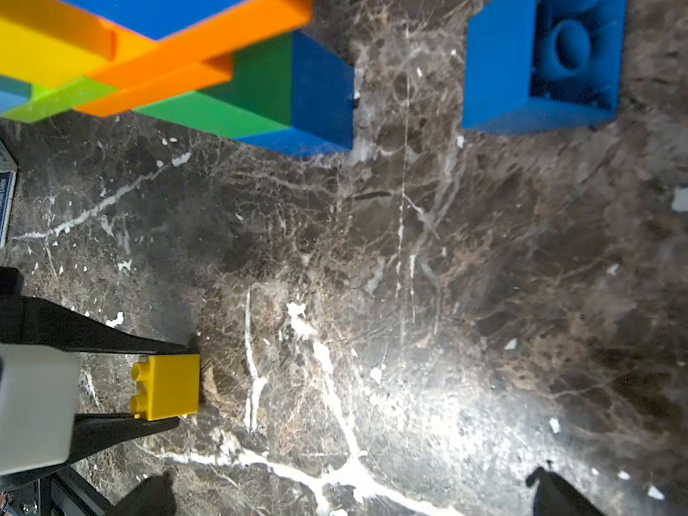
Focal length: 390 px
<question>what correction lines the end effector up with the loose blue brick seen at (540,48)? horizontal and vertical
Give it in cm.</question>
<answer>right 5.2, then up 9.2</answer>
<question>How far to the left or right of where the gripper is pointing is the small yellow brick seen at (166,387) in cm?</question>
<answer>left 10.1</answer>
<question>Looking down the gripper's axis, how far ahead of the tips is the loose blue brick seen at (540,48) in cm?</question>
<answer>5.9</answer>
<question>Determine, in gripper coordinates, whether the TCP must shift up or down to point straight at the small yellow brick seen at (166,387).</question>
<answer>down</answer>
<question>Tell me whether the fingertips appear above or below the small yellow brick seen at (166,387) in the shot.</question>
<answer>below</answer>
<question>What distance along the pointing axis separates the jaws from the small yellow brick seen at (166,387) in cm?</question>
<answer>10.2</answer>
